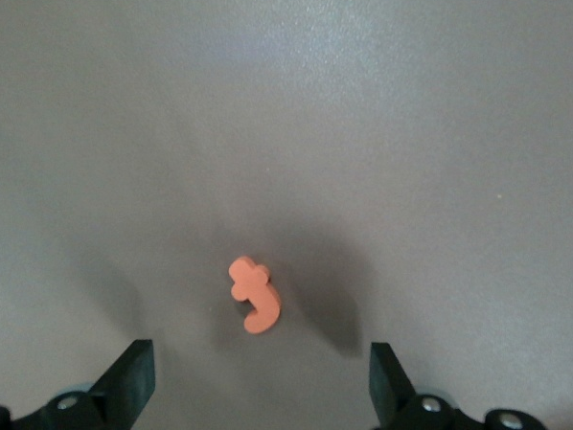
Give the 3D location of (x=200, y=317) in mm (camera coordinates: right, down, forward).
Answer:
(-38, 45, 162)

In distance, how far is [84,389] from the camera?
170 millimetres

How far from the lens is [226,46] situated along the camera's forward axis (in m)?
0.150

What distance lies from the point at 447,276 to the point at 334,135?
0.075 m

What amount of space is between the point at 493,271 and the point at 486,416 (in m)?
0.069

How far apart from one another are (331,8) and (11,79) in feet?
0.450

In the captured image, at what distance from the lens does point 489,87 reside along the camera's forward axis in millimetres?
144

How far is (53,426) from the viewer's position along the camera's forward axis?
0.097 meters

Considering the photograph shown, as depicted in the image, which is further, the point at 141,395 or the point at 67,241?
the point at 67,241

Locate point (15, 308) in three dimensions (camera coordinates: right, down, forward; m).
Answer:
(-0.123, 0.043, 0.168)

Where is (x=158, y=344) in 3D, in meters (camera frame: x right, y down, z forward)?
(-0.057, 0.058, 0.165)

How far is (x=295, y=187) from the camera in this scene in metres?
0.153

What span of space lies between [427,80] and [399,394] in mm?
115

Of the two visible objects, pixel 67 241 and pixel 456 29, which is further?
pixel 67 241

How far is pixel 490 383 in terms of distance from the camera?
0.156 meters

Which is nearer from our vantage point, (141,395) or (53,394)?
(141,395)

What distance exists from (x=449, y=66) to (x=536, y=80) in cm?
3.4

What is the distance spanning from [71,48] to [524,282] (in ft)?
0.694

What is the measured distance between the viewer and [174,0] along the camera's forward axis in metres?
0.149

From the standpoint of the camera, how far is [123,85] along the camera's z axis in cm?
15.4

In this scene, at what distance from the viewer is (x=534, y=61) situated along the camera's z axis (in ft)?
0.466
